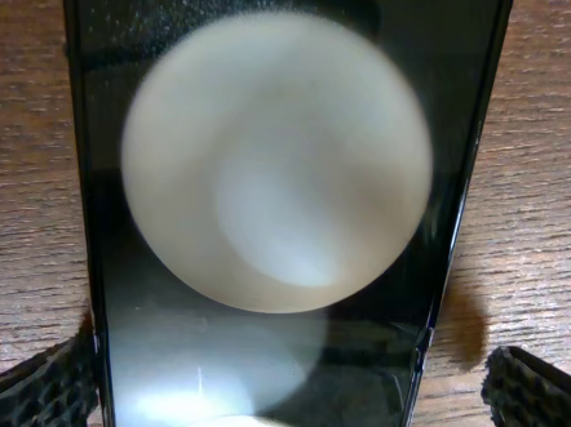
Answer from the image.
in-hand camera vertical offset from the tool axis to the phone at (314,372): 0.4 cm down.
